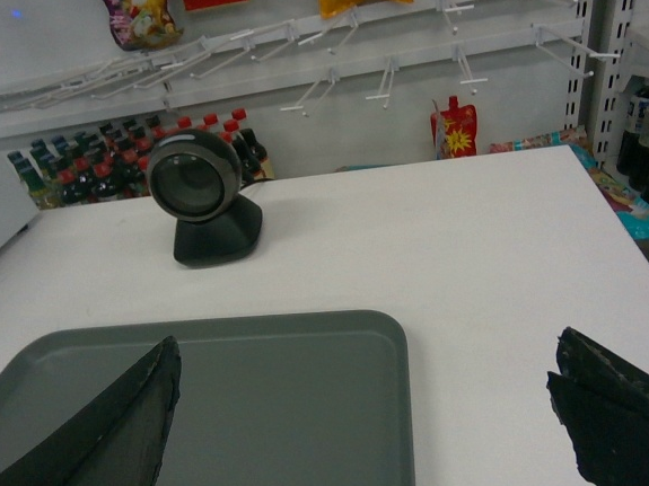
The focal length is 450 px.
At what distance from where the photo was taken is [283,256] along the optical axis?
0.474 metres

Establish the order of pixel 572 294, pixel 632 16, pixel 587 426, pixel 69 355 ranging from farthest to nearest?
pixel 632 16 > pixel 69 355 > pixel 572 294 > pixel 587 426

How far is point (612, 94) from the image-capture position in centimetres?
95.1

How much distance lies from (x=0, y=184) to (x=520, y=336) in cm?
67.5

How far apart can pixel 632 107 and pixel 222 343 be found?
97.1 cm

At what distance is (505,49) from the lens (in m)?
0.918

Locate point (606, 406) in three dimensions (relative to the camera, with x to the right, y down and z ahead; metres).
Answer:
(0.051, 0.030, 0.082)

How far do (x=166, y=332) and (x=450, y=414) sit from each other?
0.245 metres

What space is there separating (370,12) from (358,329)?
2.444 feet

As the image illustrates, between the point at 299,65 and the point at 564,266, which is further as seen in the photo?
the point at 299,65

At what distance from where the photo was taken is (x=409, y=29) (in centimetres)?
91.5

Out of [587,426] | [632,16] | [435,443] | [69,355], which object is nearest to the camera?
[587,426]

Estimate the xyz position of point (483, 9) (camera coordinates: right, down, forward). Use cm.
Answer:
(31.1, -45.7, 88.0)

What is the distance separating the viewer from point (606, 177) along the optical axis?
83.4 centimetres

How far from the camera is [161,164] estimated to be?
1.432ft

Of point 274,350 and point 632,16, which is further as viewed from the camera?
point 632,16

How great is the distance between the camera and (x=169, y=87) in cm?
105.8

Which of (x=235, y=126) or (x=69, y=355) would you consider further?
(x=235, y=126)

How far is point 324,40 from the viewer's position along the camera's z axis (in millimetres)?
947

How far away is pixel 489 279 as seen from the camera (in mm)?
391

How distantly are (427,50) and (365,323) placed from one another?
0.757 meters

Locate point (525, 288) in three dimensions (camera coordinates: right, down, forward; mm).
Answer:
(167, 38, 374)

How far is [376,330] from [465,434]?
3.95 inches
